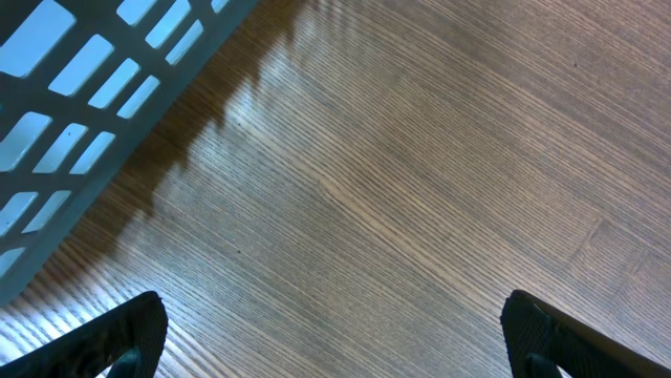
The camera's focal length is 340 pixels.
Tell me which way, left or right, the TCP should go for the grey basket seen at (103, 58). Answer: left
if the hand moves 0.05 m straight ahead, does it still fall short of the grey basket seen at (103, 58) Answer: yes
